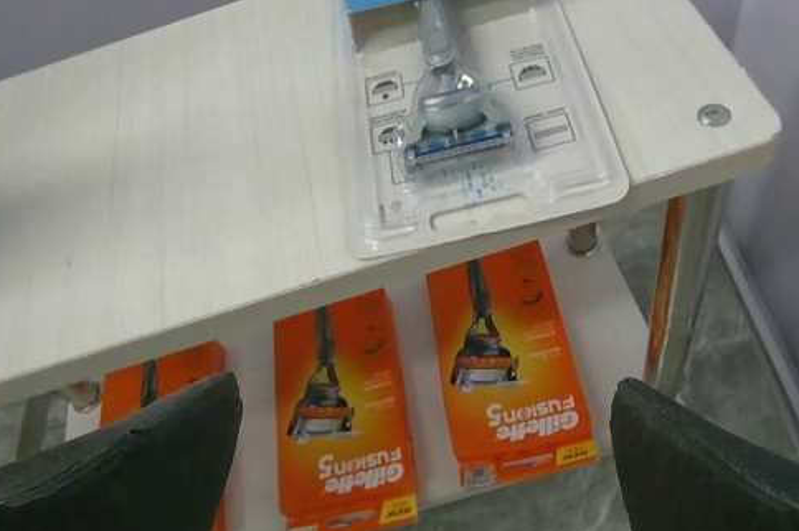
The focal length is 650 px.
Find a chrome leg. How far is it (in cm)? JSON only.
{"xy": [692, 216], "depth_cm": 27.5}
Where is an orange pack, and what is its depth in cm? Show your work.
Location: (344, 439)
Edges: (276, 429), (405, 408)
Apparent span = sqrt((405 - 276)^2 + (429 - 408)^2) = 131 px
Physical span: about 10.3 cm
Depth = focal length * physical span / apparent span = 650 * 10.3 / 131 = 51.1 cm
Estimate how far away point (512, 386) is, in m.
0.483
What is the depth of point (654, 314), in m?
0.364
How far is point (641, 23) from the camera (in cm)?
27.2
